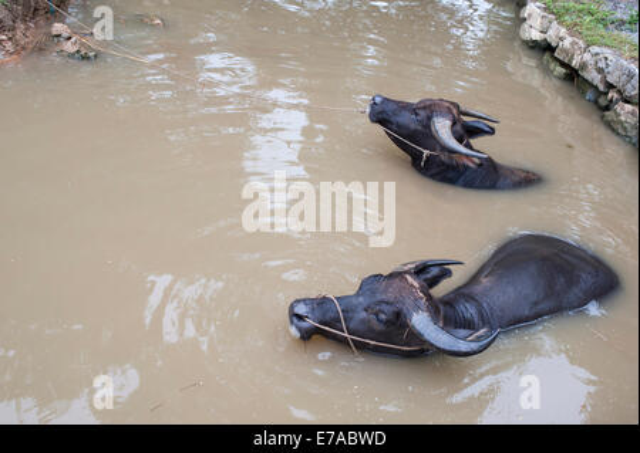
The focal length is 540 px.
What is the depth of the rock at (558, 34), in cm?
699.2
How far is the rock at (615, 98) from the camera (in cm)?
580.9
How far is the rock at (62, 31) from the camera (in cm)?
639.5
